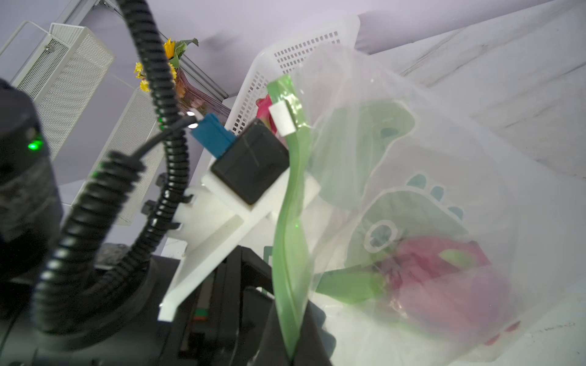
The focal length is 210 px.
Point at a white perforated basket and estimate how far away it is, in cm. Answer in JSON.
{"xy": [283, 56], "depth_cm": 47.5}
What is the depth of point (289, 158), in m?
0.089
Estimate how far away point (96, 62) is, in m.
0.423
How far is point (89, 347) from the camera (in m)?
0.084
